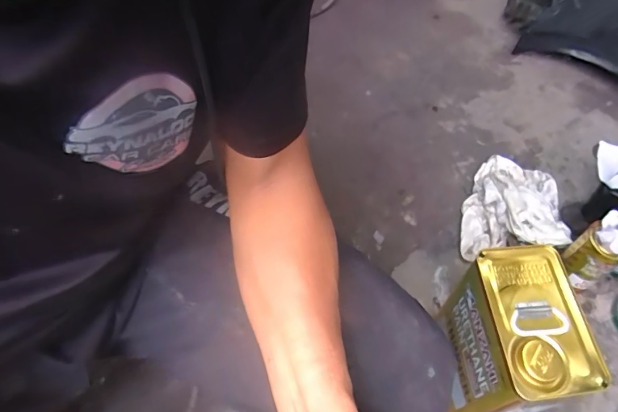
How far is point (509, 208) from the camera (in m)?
0.811
